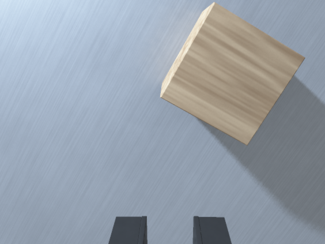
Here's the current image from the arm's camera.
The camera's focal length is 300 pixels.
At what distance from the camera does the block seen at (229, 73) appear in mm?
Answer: Approx. 166 mm.
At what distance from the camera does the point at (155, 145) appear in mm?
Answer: Approx. 240 mm.
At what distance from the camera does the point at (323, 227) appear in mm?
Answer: Approx. 256 mm.
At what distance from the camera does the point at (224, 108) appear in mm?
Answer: Approx. 171 mm.
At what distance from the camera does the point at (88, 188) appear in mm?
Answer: Approx. 251 mm.
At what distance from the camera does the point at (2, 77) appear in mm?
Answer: Approx. 228 mm.
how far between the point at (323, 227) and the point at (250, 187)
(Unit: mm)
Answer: Approx. 73 mm.
